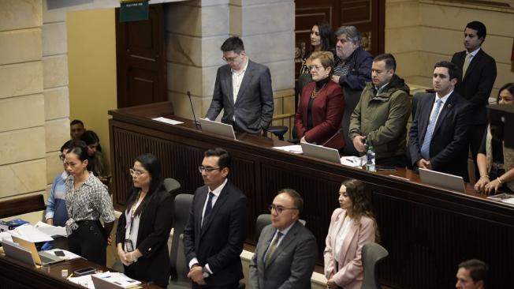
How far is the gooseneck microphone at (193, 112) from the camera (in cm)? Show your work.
Edge pixels: (187, 91), (198, 128)
True size parallel to the image plane ≈ 32.2 cm
Apparent size = sqrt((198 - 187)^2 + (128 - 91)^2) = 39 px
Focal length ≈ 2160 px
Depth = focal length * true size / apparent size = 2160 * 32.2 / 39 = 1783.4 cm
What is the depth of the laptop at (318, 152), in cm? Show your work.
Edge pixels: (301, 147), (340, 157)
True size parallel to the image plane ≈ 28.7 cm
Apparent size = sqrt((340 - 301)^2 + (157 - 147)^2) = 40 px
Depth = focal length * true size / apparent size = 2160 * 28.7 / 40 = 1549.8 cm
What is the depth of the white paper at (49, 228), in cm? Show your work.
Edge pixels: (34, 226), (67, 234)
True size parallel to the image plane ≈ 24.5 cm
Apparent size = sqrt((67 - 34)^2 + (234 - 226)^2) = 34 px
Depth = focal length * true size / apparent size = 2160 * 24.5 / 34 = 1556.5 cm
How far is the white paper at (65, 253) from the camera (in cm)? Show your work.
Edge pixels: (43, 250), (80, 257)
True size parallel to the image plane ≈ 25.7 cm
Apparent size = sqrt((80 - 43)^2 + (257 - 250)^2) = 38 px
Depth = focal length * true size / apparent size = 2160 * 25.7 / 38 = 1460.8 cm
